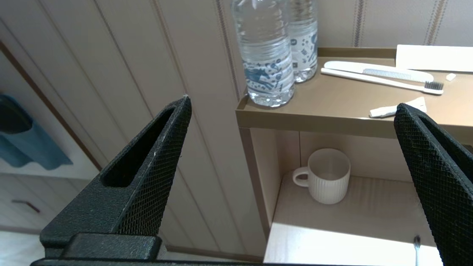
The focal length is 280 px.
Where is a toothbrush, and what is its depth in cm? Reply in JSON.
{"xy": [433, 87], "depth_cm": 38.7}
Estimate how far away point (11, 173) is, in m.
1.012
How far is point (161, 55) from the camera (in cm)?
58.0
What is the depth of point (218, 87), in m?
0.610
